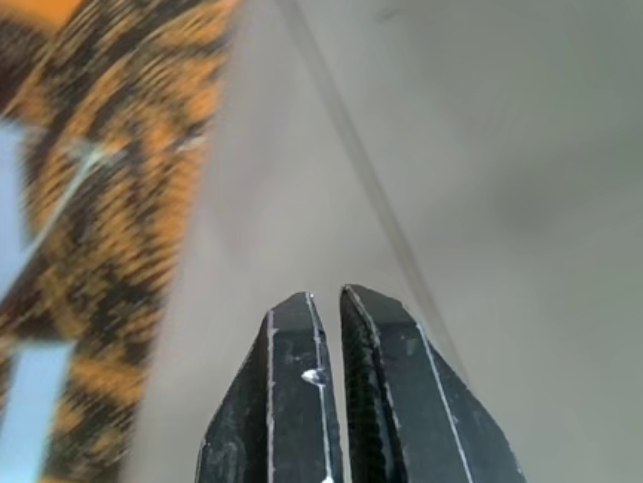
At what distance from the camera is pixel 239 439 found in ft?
0.218

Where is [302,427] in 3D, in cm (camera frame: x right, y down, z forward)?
(-0.2, 2.1, 6.6)

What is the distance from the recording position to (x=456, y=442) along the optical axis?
66mm

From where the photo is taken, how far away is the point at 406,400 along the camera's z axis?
0.227 ft

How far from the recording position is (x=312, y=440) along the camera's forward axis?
6.4 centimetres

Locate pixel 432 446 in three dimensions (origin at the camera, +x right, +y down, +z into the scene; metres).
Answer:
(0.012, 0.022, 0.064)

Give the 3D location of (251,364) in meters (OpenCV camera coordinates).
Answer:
(-0.009, 0.016, 0.077)

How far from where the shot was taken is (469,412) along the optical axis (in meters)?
0.071

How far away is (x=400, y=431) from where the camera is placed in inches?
2.56

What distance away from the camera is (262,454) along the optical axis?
0.063 meters

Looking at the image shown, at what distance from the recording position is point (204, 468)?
0.066m

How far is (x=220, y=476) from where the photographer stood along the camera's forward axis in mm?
63
